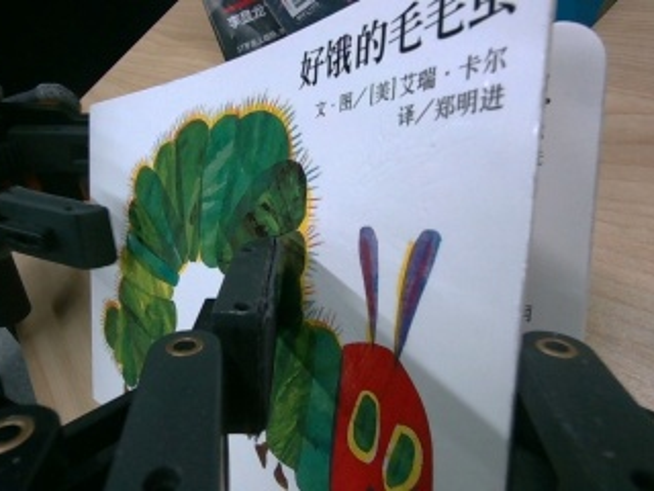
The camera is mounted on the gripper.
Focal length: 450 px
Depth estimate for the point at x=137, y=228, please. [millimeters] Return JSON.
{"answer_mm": 165}
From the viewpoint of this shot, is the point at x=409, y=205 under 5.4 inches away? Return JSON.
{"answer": true}
